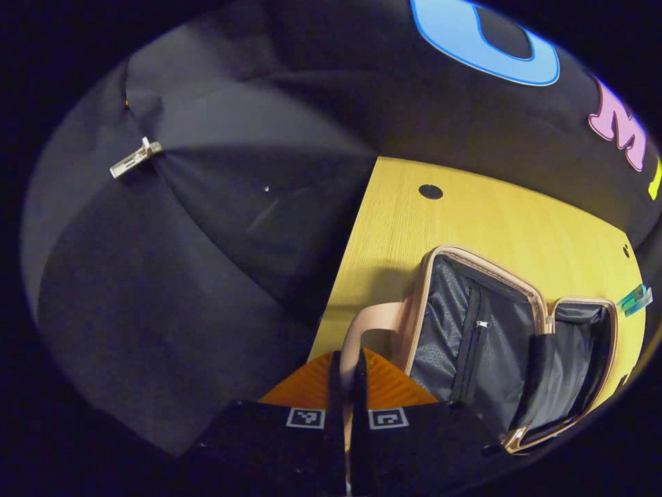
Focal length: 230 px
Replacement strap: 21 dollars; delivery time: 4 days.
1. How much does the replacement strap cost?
The replacement strap costs 21 dollars.
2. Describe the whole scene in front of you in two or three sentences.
A wide, rounded view shows a light wood tabletop with an open, black-lined case on it, and my gripper's jaws reach toward the case's pink handle. Black fabric hangs around the table, with a metallic clip on it at the left. Large colourful letters are on the dark fabric at the upper right.
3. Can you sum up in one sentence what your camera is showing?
A small open case with a pink edge and a dark lining sits on a light wooden surface, with black fabric around it and my gripper at the bottom of the view.
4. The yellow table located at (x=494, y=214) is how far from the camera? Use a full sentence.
The yellow table located at (x=494, y=214) appears at a camera distance of 38.8 centimetres.
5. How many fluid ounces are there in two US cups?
Two US cups hold 16 US fluid ounces.
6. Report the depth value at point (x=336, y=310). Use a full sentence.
The camera's distance to point (x=336, y=310) comes out to 31.6 centimetres.
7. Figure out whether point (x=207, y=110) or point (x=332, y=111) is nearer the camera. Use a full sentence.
Between point (x=332, y=111) and point (x=207, y=110), the lens is nearest to point (x=207, y=110).
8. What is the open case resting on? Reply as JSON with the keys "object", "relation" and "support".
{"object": "open case", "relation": "on", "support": "wooden tabletop"}
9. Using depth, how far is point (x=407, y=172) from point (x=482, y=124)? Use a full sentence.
Taking depth into account, point (x=407, y=172) and point (x=482, y=124) are 23.8 centimetres apart.
